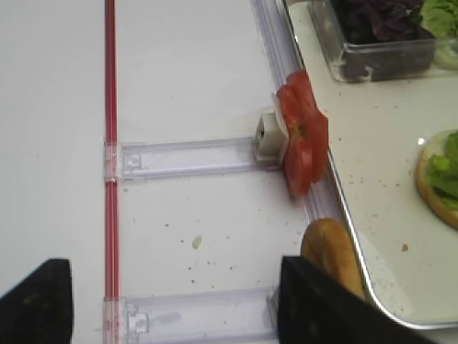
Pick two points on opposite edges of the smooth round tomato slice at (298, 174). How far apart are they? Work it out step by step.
True size ≈ 4.7 cm
Opposite edges: (298, 135), (298, 196)
Apparent size = 196 − 135 = 61 px
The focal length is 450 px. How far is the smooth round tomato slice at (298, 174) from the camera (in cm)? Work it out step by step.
Distance from the camera = focal length × true size / apparent size = 450 × 4.7 / 61 = 34.7 cm
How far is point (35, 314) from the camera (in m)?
0.092
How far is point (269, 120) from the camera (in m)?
0.365
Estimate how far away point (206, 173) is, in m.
0.394
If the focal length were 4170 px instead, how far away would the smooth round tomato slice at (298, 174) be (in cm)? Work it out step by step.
Distance from the camera = focal length × true size / apparent size = 4170 × 4.7 / 61 = 321.3 cm
